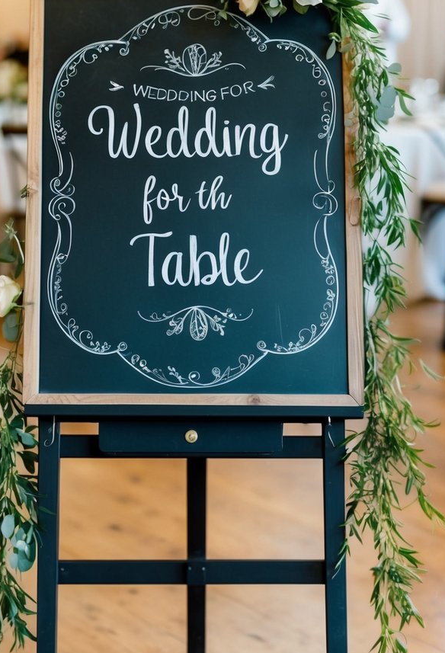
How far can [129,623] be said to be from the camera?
2.38 m

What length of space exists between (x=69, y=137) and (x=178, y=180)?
0.19 metres

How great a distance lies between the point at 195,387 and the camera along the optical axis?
1682mm

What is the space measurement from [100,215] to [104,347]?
212mm

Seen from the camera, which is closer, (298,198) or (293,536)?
(298,198)

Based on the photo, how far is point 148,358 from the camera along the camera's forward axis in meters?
1.68

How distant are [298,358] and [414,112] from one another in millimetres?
4199

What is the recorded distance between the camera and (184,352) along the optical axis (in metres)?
1.69

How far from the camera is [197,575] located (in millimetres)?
1843

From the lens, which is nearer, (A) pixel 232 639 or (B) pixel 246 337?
(B) pixel 246 337

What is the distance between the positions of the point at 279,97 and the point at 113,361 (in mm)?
497

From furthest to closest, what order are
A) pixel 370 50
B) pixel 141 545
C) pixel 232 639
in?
pixel 141 545
pixel 232 639
pixel 370 50

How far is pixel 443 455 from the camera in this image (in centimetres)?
336

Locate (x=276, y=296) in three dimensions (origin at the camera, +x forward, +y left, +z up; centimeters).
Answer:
(171, -9, 5)

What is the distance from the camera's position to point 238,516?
2.91 metres

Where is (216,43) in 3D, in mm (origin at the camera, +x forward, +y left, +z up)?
(1682, 9, 451)

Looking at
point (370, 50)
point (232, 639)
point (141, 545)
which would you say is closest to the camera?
point (370, 50)

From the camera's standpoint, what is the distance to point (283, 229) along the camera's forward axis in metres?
1.71

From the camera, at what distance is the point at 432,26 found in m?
8.65

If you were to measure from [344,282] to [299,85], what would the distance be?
12.7 inches

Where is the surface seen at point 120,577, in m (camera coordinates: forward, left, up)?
(1.79, 0.17, -0.42)

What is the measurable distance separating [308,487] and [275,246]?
1.56 m
